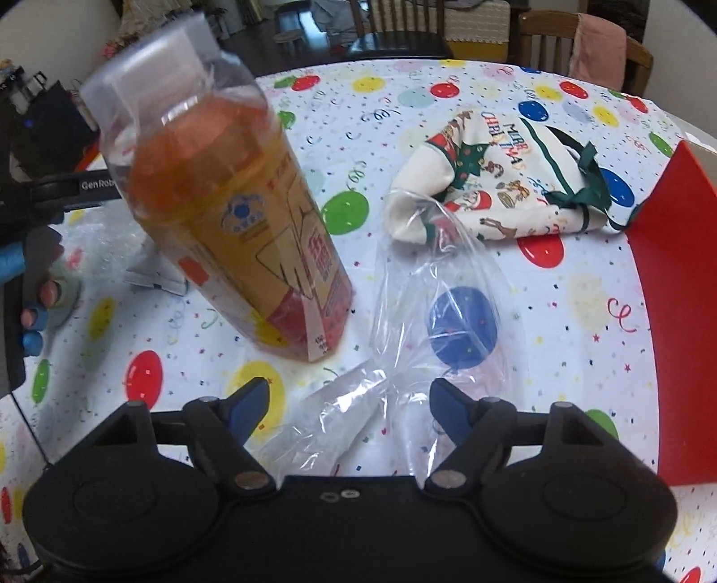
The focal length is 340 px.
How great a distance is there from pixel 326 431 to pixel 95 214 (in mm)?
415

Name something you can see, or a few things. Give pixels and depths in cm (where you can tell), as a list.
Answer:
- red box wall (671, 269)
- clear plastic bag (438, 305)
- bottle (233, 197): 9.3 cm

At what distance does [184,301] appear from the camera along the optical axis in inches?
9.48

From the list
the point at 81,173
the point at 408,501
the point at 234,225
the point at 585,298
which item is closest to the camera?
the point at 408,501

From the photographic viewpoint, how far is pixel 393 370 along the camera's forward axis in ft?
0.625

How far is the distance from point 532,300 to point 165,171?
0.684 ft

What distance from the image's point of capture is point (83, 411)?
0.212 m

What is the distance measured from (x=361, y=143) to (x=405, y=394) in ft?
0.751

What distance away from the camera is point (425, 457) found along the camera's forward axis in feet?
0.541

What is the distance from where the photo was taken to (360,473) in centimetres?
16.7

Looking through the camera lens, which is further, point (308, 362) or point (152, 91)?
point (308, 362)

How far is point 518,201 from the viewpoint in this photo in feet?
0.678

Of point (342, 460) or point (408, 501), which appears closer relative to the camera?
point (408, 501)

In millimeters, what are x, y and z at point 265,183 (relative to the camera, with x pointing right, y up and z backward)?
(-27, 38, -97)

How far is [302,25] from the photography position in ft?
7.761

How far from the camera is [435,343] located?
0.635 ft

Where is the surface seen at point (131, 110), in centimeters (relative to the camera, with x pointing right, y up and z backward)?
(-6.0, 5.3, -6.4)

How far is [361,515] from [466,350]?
15.1 centimetres
